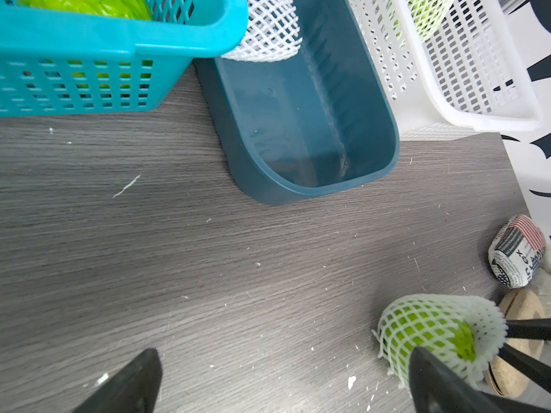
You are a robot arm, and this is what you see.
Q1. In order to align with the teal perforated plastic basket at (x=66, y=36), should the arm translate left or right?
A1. left

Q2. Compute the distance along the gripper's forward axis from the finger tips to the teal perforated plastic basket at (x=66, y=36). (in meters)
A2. 0.047 m

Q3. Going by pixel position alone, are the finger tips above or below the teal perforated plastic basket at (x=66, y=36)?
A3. below

